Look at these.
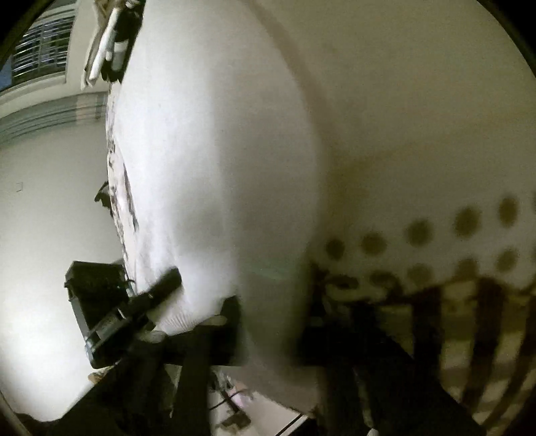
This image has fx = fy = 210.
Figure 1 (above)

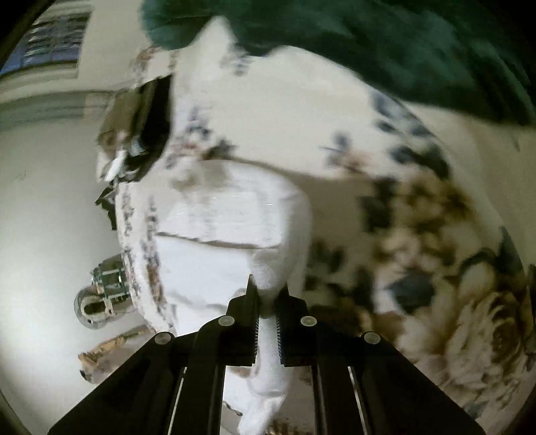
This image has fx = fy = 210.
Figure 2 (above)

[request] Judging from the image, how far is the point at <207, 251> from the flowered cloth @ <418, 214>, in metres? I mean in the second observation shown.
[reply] Somewhere around 0.29 m.
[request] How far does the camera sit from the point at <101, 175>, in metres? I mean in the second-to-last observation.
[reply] Roughly 1.63 m from the viewpoint.
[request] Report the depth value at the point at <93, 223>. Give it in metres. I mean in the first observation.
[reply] Depth: 1.52 m.
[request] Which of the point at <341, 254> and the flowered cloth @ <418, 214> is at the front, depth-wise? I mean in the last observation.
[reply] That would be the flowered cloth @ <418, 214>.
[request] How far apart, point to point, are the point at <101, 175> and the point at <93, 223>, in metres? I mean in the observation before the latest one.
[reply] I get 0.53 m.
